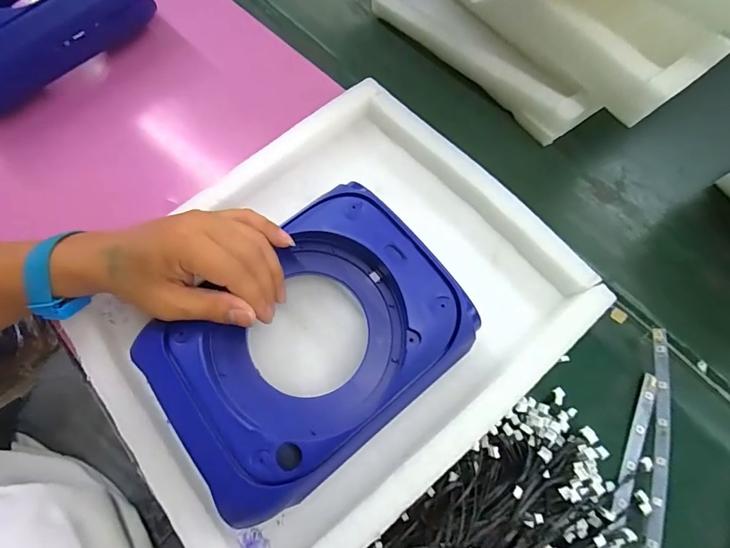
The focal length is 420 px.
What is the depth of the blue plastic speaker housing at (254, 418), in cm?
30.7
